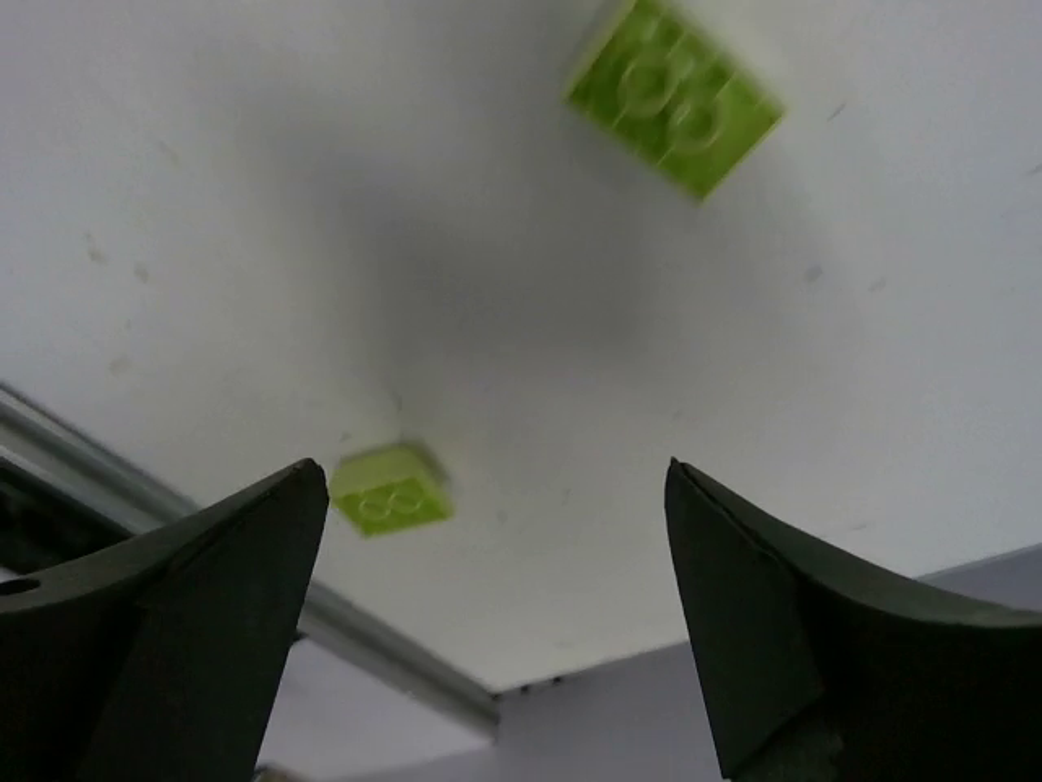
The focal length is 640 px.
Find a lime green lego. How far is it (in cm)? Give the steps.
Location: (660, 85)
Opposite edges: (604, 43), (749, 151)
Size in pixels = √((749 - 604)² + (151 - 43)²) = 181 px
Physical size ≈ 4.6 cm
Depth = focal length × physical size / size in pixels = 640 × 4.6 / 181 = 16.3 cm
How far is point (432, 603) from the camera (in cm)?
36.9
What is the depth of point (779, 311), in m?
0.221
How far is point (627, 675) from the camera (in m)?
0.437
